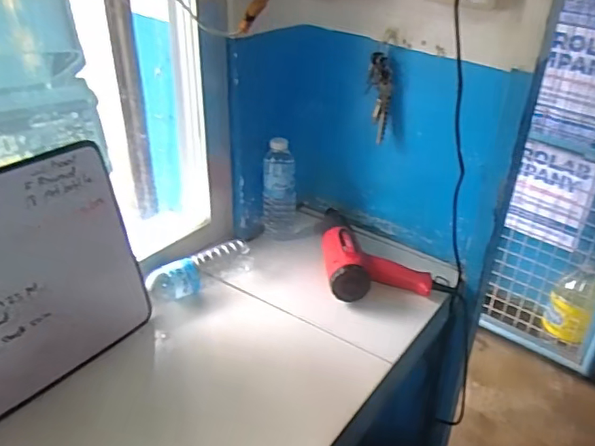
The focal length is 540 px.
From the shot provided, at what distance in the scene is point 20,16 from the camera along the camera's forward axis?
0.677m

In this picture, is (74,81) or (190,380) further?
(190,380)

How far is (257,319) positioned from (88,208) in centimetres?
35.6

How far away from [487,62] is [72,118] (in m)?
0.601

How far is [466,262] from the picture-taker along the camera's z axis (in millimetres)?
991

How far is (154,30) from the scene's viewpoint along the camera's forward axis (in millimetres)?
959

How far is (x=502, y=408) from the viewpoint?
179.2 cm

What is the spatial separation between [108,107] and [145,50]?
16.2cm

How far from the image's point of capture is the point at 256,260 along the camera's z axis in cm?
101.3

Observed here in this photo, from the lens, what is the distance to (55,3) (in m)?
0.703

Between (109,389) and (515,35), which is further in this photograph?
(109,389)

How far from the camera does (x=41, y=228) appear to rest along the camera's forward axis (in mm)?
752

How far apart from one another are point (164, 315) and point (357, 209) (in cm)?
46.1

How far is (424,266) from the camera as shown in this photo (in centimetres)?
101.1

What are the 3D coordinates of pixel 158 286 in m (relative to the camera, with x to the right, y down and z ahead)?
(-0.217, 0.105, 0.916)

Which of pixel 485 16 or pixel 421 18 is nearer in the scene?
pixel 485 16

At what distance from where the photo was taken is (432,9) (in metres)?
0.863

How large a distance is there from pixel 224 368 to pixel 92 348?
238 mm

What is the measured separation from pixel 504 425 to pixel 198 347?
49.25 inches

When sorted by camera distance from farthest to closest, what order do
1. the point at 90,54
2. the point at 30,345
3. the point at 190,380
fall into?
the point at 90,54 > the point at 190,380 > the point at 30,345

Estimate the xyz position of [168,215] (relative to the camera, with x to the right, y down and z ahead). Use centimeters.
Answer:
(-27.1, -1.3, 124.3)

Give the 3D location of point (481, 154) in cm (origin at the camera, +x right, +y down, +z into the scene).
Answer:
(32.4, -11.8, 90.7)

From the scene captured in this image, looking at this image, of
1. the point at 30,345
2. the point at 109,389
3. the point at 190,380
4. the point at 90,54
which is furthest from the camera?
the point at 90,54
